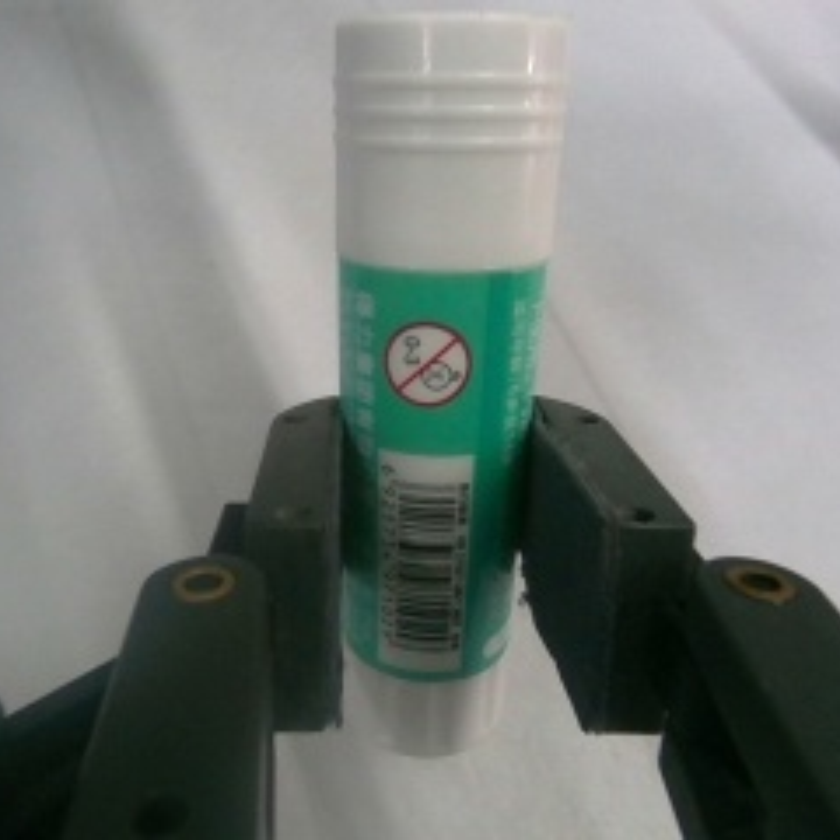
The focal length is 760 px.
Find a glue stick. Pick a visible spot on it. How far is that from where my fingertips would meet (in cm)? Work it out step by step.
Where the fingertips would meet: pixel (426, 463), depth ≈ 11.2 cm
Glue stick: pixel (453, 85), depth ≈ 7.4 cm
Ahead = object depth − fingertip depth = 7.4 − 11.2 = -3.8 cm
Right of the fingertips ≈ 0.0 cm
Down from the fingertips ≈ -3.9 cm
Total distance = √(ahead² + right² + down²) = √((-3.8)² + 0.0² + (-3.9)²) = 5.4 cm
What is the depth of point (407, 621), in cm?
9.7
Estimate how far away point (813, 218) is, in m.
0.220
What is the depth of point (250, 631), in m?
0.063
